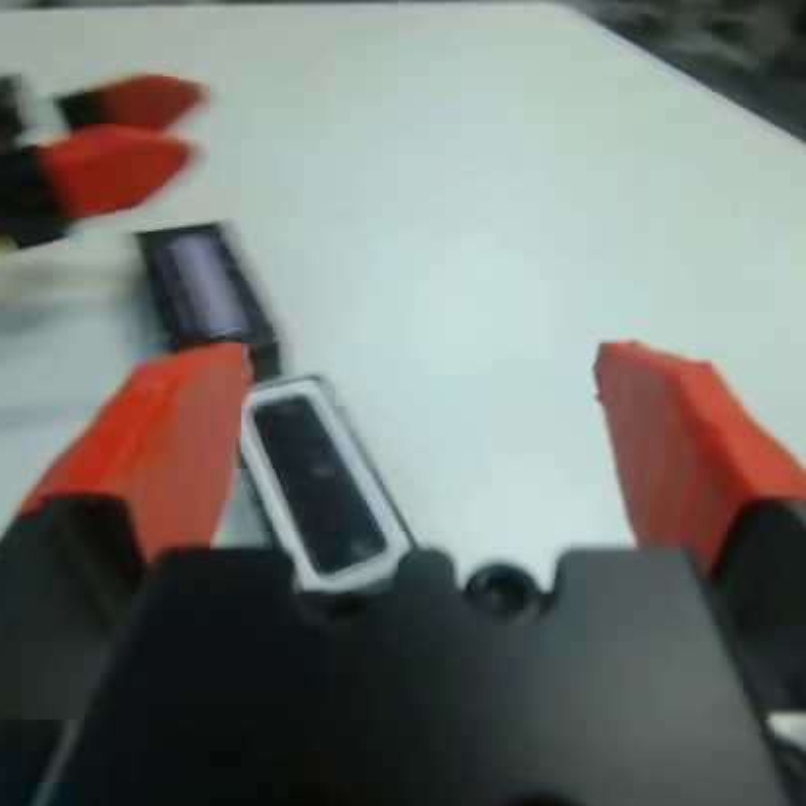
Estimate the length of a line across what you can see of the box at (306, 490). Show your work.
True size ~ 4.4 cm
Edges: (265, 511), (367, 460)
Size in the image = sqrt((367 - 265)**2 + (511 - 460)**2) = 114 px
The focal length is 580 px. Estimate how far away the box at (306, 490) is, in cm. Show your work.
Distance = focal length * true size / size in the image = 580 * 4.4 / 114 = 22.4 cm
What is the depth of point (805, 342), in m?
0.36
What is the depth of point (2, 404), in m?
0.26
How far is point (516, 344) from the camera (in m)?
0.33
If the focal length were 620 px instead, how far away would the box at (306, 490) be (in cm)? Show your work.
Distance = focal length * true size / size in the image = 620 * 4.4 / 114 = 23.9 cm
